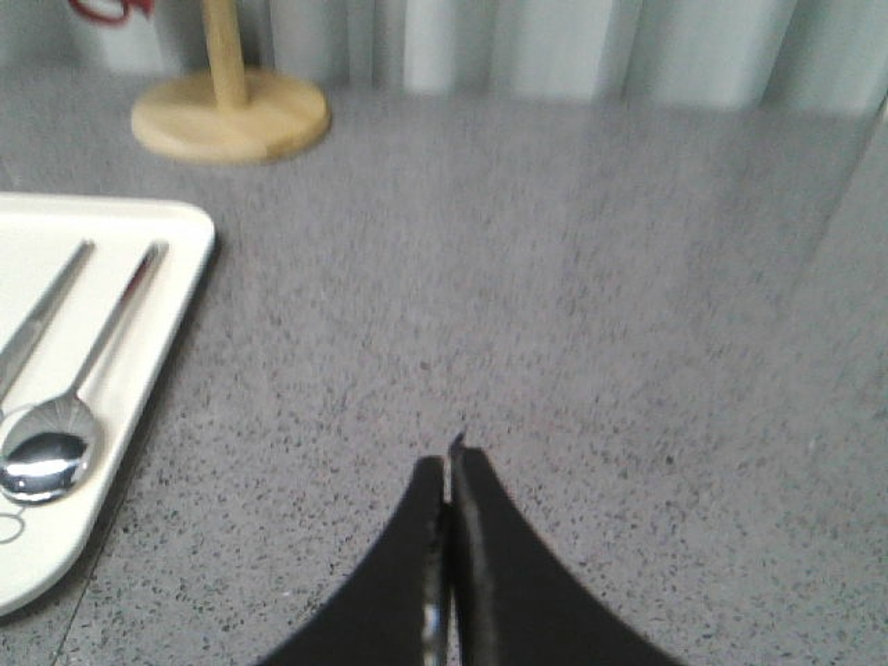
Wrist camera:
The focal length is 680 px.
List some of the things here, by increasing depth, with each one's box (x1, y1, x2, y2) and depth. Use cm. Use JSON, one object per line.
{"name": "metal spoon", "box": [0, 243, 166, 504], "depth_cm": 28.8}
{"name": "white tray", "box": [0, 194, 215, 616], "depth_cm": 41.8}
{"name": "wooden mug holder", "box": [132, 0, 330, 164], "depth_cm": 53.5}

